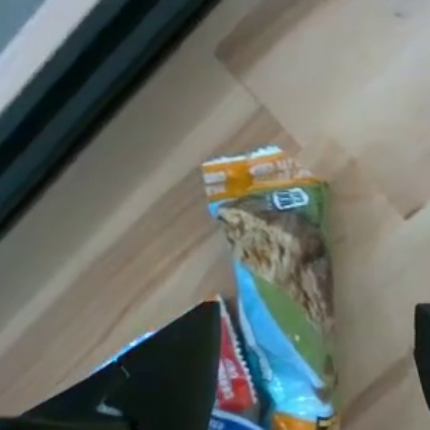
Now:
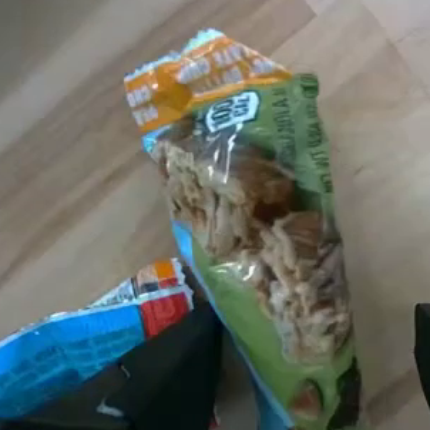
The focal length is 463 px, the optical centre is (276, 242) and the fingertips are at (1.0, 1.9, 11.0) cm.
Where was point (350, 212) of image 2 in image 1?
[336, 267]
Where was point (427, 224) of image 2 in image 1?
[385, 273]
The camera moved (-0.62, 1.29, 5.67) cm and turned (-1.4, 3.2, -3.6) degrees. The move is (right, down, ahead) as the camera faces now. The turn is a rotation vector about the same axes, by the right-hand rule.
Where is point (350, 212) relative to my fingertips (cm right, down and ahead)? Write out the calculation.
In image 1: (336, 267)
Lens distortion: small
Corrected for the turn = (336, 267) rotated by (1.4, -3.2, 3.6) degrees = (309, 258)
Disparity in y = 258 − 212 = 46 px
Pixels from centre = 258 − 242 = 16 px
Depth = (focal length × move down − pixels from centre × move ahead) / disparity = (463 × 1.29 − 16 × 5.67) / 46 = (597.27 − 90.72) / 46 = 506.55 / 46 = 11.0 cm
Right of the camera = (x − centre x) × depth / focal length = (350 − 276) × 11.0 / 463 = 1.8 cm
Down from the camera = (y − centre y) × depth / focal length = (212 − 242) × 11.0 / 463 = -0.7 cm
Offset = (right, down, depth) − fingertips = (1.8, -0.7, 11.0) − (1.0, 1.9, 11.0) = (0.8, -2.6, 0.0) cm
Would the fingertips close on that exact spot? no
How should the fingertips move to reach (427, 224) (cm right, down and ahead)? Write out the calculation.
In image 1: (385, 273)
Lens distortion: small
Corrected for the turn = (385, 273) rotated by (1.4, -3.2, 3.6) degrees = (356, 267)
Disparity in x = 356 − 427 = -71 px
Pixels from centre = 356 − 276 = 80 px
Depth = (focal length × move right − pixels from centre × move ahead) / disparity = (463 × (-0.62) − 80 × 5.67) / (-71) = (-287.06 − 453.6) / (-71) = -740.66 / (-71) = 10.4 cm
Right of the camera = (x − centre x) × depth / focal length = (427 − 276) × 10.4 / 463 = 3.4 cm
Down from the camera = (y − centre y) × depth / focal length = (224 − 242) × 10.4 / 463 = -0.4 cm
Offset = (right, down, depth) − fingertips = (3.4, -0.4, 10.4) − (1.0, 1.9, 11.0) = (2.4, -2.3, -0.6) cm
Would the fingertips close on that exact spot? no
